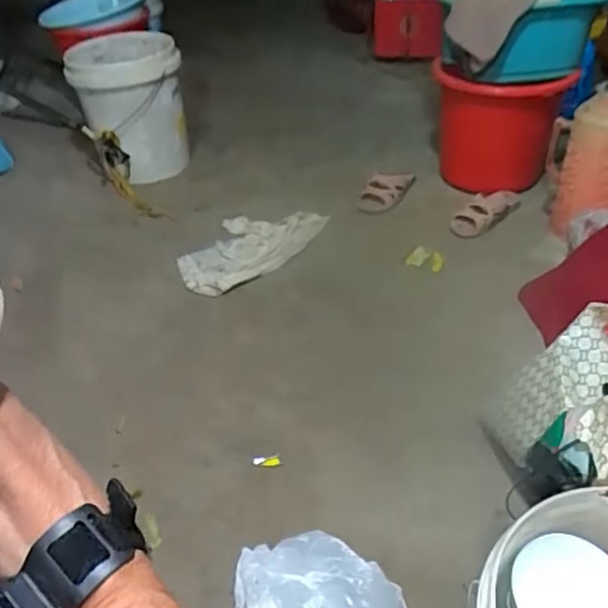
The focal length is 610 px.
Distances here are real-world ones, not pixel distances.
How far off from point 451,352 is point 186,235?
641 millimetres

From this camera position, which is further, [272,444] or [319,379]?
[319,379]

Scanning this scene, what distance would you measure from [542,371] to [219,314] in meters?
0.610

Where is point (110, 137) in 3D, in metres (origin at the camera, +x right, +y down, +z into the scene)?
(-0.472, -0.406, 1.484)

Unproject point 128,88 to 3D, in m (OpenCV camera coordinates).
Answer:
(-0.416, -0.511, 1.440)

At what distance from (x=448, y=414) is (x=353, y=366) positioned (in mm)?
185

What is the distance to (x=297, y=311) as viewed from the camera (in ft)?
3.773

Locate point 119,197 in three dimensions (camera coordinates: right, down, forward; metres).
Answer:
(-0.483, -0.277, 1.586)

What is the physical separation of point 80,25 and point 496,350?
1520 millimetres

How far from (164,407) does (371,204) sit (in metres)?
0.720

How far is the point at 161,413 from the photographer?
1.018m

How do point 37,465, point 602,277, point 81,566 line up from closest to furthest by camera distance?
point 81,566, point 37,465, point 602,277

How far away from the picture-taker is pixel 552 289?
105.2cm

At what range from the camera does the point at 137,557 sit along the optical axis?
28.4cm

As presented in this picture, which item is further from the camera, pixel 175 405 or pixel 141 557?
pixel 175 405

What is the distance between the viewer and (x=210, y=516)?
85.3cm

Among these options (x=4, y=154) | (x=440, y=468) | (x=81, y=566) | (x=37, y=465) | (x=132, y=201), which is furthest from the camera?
(x=4, y=154)

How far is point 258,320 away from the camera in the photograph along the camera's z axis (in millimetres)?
1131

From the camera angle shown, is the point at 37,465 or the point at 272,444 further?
the point at 272,444

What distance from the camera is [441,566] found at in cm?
79.6

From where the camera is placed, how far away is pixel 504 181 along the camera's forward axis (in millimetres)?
1516

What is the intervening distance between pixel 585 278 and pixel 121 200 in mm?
1122

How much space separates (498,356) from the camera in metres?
1.039
